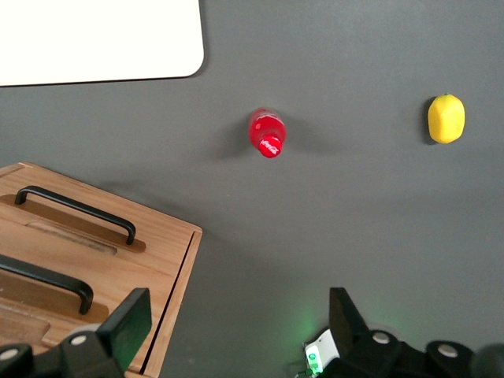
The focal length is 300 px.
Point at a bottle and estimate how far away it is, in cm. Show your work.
Position in the image: (266, 127)
Endpoints: (249, 133), (286, 133)
Size in the image = 286 - 249 = 37 px
Physical size: about 4.9 cm
Depth = focal length * physical size / size in the image = 300 * 4.9 / 37 = 39.7 cm
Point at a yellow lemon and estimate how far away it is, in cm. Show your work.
Position in the image: (446, 113)
Endpoints: (446, 94), (446, 143)
Size in the image = 143 - 94 = 49 px
Physical size: about 7.9 cm
Depth = focal length * physical size / size in the image = 300 * 7.9 / 49 = 48.4 cm
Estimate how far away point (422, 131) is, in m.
0.54
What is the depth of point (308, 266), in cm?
62.9
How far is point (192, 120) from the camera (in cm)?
51.2
